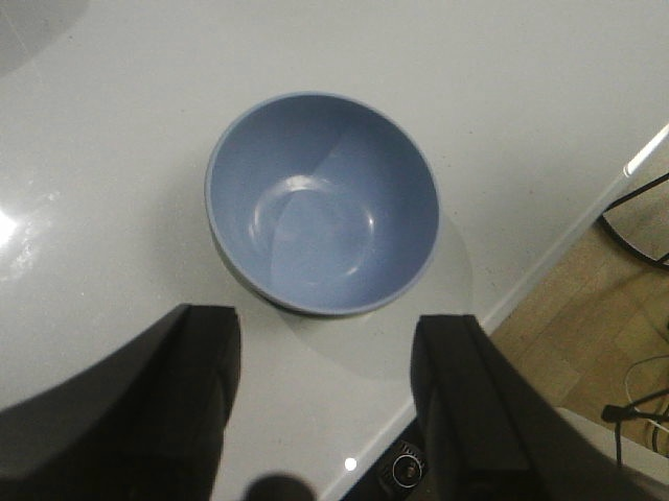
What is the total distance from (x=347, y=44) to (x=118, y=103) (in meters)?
0.18

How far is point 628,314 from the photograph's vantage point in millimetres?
1247

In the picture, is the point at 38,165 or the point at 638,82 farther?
the point at 638,82

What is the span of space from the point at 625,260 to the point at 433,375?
139.4 centimetres

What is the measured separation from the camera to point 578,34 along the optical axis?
0.44 m

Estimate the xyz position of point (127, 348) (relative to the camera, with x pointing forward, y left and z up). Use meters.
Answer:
(0.092, 0.037, -0.022)

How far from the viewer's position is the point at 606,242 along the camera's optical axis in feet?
4.26

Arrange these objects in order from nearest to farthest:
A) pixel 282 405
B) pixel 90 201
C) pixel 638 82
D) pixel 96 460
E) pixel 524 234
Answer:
pixel 96 460
pixel 282 405
pixel 90 201
pixel 524 234
pixel 638 82

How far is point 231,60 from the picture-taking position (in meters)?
0.39

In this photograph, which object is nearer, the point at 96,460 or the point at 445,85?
the point at 96,460

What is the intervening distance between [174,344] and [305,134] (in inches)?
9.43

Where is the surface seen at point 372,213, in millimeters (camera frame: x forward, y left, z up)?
(340, -25, 9)

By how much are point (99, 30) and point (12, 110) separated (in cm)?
8.4

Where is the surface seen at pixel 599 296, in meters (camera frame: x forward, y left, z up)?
(1.249, -0.638, -0.169)

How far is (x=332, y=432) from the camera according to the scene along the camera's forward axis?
0.31 metres

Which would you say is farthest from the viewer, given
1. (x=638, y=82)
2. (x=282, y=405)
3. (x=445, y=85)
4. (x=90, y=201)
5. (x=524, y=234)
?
(x=638, y=82)

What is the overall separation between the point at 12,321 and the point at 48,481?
11.50 inches

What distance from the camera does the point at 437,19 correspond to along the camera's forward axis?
423mm

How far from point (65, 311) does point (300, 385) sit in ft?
0.49

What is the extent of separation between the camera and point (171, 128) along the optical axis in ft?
1.18

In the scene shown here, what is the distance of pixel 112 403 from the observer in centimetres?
7.6

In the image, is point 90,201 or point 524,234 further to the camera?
point 524,234

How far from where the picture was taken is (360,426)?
316 mm
